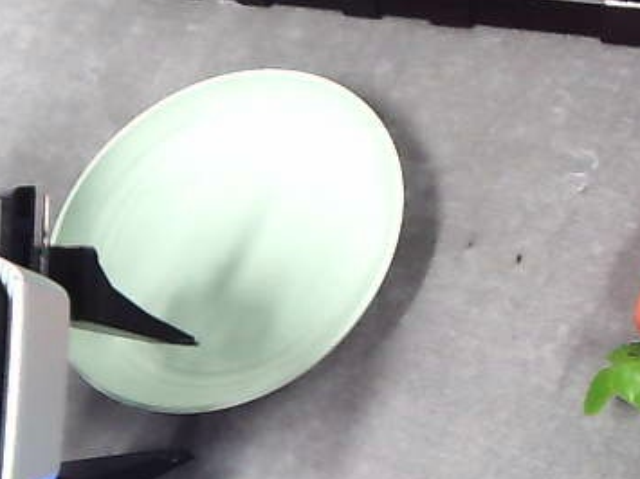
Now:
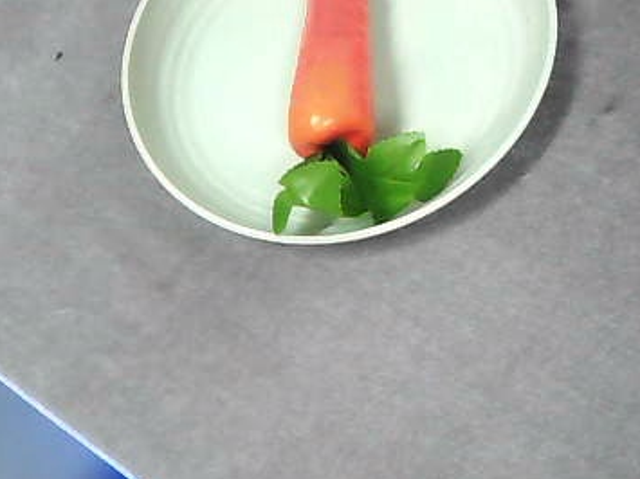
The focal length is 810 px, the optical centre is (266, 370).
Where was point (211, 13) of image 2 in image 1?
[124, 214]
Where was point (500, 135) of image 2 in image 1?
[362, 292]
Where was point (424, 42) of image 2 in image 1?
[303, 210]
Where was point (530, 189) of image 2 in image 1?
[409, 328]
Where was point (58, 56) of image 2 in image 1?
hidden
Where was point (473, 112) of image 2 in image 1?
[348, 266]
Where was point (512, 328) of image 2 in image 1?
[406, 462]
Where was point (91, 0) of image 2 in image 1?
hidden
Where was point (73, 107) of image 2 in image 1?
hidden
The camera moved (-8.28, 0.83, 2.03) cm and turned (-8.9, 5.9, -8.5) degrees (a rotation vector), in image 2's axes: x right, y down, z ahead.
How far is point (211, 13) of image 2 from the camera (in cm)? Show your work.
In image 1: (124, 214)
Lens distortion: small
Corrected for the turn = (124, 214) rotated by (8.9, -5.9, 8.5) degrees = (64, 46)
Parallax in x = 64 − 211 = -147 px
Pixels from centre = 64 − 266 = -202 px
Depth = (focal length × move right − pixels from centre × move ahead) / parallax = (810 × (-8.28) − (-202) × 2.03) / (-147) = (-6706.8 − (-410.06)) / (-147) = -6296.74 / (-147) = 42.8 cm
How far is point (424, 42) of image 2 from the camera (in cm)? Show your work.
In image 1: (303, 210)
Lens distortion: small
Corrected for the turn = (303, 210) rotated by (8.9, -5.9, 8.5) degrees = (253, 76)
Parallax in x = 253 − 424 = -171 px
Pixels from centre = 253 − 266 = -13 px
Depth = (focal length × move right − pixels from centre × move ahead) / parallax = (810 × (-8.28) − (-13) × 2.03) / (-171) = (-6706.8 − (-26.39)) / (-171) = -6680.41 / (-171) = 39.1 cm
